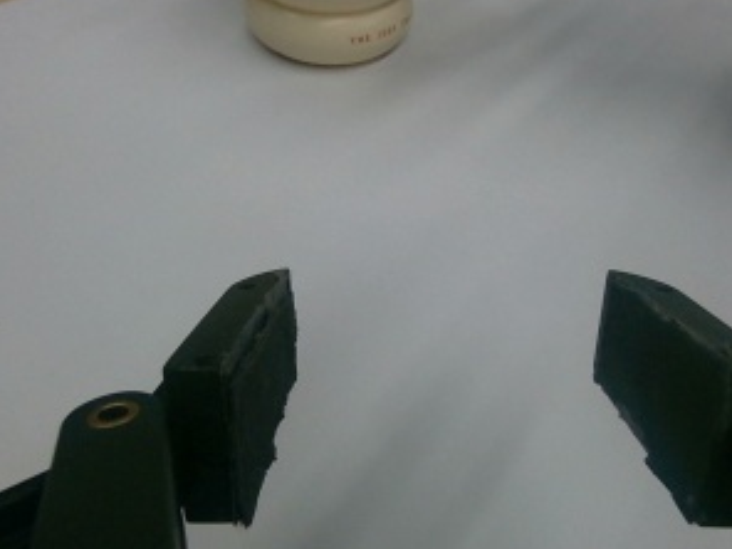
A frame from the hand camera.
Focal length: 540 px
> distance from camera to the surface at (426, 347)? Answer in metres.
~0.215 m
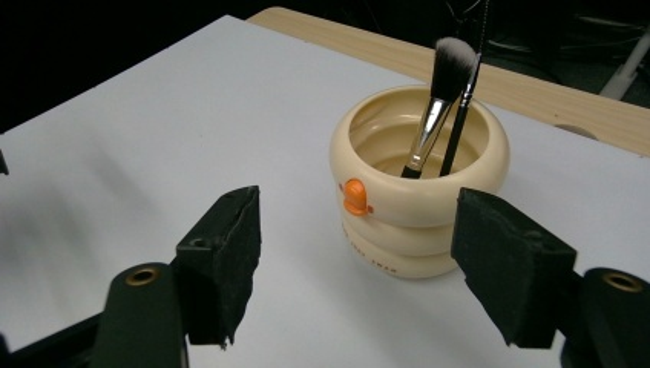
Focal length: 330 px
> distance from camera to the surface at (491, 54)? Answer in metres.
~1.488 m
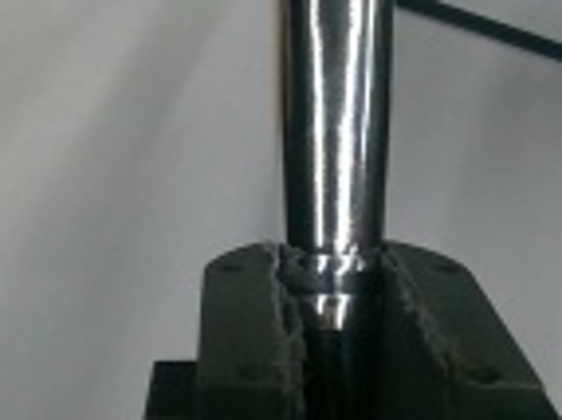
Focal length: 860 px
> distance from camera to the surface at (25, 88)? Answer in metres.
~0.299 m
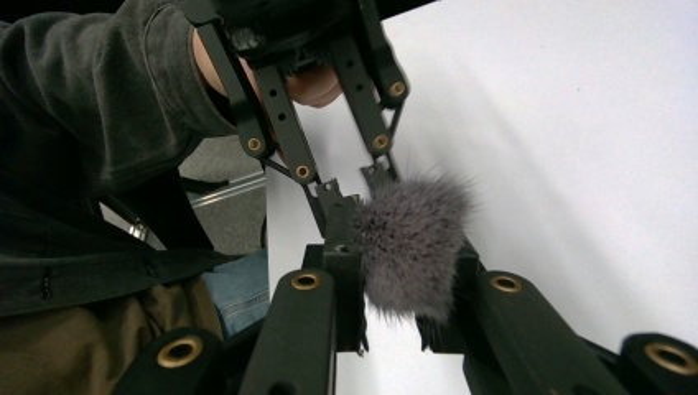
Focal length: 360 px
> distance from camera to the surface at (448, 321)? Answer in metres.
~0.077 m
